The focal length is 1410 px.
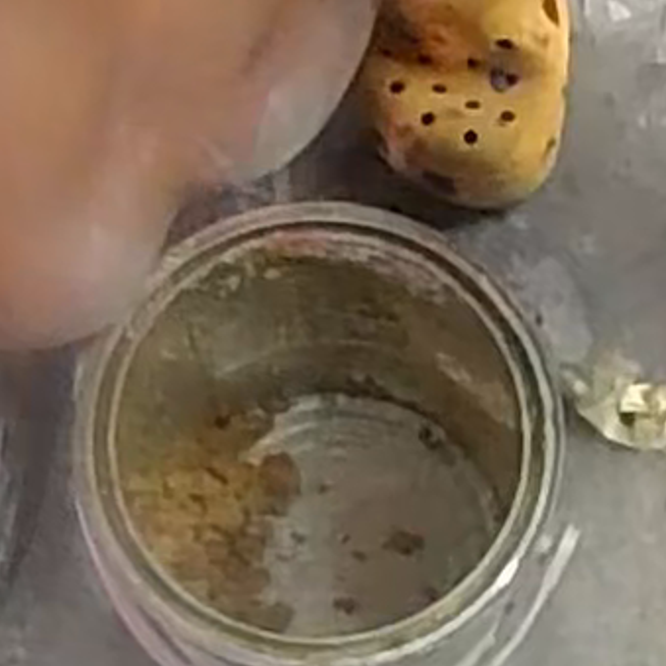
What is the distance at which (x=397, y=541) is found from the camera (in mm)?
650

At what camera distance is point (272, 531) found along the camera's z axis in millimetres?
651

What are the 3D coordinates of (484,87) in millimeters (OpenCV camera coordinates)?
(73, -117, 693)

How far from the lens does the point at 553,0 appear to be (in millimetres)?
710

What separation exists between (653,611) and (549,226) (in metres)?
0.200

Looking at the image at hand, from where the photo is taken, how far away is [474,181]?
0.695 m

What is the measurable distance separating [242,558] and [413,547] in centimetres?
8.0

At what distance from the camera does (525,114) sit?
2.280 feet

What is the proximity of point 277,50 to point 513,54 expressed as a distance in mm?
384

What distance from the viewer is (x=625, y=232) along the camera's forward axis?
2.324ft

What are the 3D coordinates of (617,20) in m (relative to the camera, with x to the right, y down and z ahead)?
(0.149, -0.162, 0.756)

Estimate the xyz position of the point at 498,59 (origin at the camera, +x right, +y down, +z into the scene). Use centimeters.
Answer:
(7.9, -13.1, 69.4)

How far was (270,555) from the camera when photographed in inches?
25.51

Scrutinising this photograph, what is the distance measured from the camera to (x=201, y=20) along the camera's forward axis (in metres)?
0.311

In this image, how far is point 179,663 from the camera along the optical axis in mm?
523
